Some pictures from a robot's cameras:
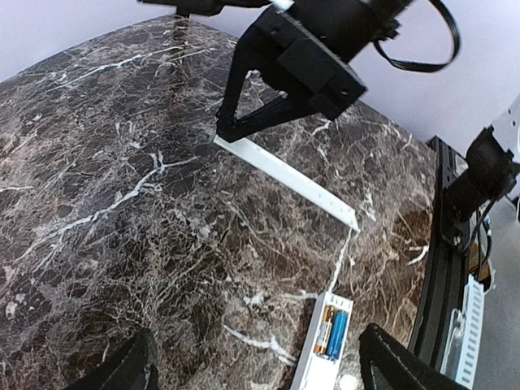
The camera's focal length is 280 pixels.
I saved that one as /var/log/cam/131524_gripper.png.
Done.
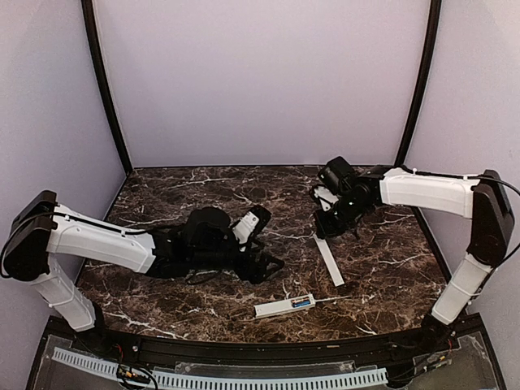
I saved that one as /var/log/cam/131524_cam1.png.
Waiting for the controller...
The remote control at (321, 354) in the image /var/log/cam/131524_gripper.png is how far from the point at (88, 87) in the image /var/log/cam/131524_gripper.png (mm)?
Close to 449 mm.
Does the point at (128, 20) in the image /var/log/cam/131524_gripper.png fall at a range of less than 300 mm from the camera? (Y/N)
N
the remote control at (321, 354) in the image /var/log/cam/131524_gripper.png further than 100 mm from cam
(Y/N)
Y
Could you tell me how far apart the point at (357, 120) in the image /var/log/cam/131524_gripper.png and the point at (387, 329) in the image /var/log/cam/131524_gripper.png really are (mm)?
Around 350 mm.
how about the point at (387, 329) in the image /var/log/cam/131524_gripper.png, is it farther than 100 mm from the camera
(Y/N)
Y
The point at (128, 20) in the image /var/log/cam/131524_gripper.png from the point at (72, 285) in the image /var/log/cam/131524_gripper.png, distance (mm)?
approx 610 mm
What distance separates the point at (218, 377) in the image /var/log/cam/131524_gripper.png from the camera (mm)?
About 187 mm from the camera.
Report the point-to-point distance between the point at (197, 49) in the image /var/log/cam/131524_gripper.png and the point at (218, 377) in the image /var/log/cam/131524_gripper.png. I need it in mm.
523 mm or so.
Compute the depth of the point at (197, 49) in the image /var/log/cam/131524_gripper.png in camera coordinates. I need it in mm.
Roughly 481 mm.
